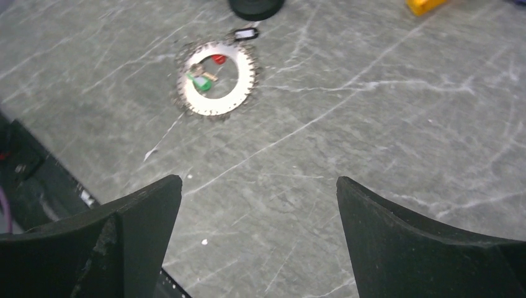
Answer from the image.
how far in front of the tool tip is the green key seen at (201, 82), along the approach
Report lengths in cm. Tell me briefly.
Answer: Around 31.1 centimetres forward.
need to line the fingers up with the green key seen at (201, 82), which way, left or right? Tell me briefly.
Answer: Going by the photo, left.
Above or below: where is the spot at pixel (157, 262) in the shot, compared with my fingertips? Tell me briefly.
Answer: The spot at pixel (157, 262) appears below the fingertips in the shot.
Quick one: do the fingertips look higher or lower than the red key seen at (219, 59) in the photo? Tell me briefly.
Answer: The fingertips are lower in the photo.
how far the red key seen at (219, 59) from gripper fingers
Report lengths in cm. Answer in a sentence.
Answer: The gap is 38.5 centimetres.
